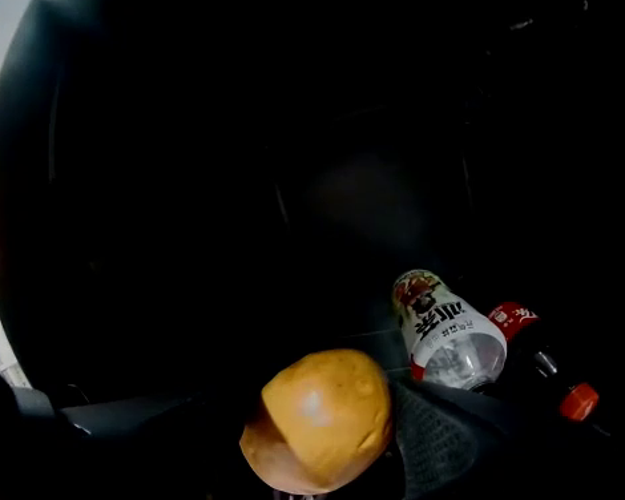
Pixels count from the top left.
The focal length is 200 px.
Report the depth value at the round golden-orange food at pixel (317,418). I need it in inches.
2.3 inches
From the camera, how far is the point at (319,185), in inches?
11.9 inches
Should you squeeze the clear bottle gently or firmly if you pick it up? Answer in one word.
Gently
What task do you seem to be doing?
Picking up a rounded item
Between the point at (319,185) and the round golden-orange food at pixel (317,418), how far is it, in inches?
11.4 inches
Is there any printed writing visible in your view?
Yes, on the labels
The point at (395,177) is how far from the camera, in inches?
10.7 inches
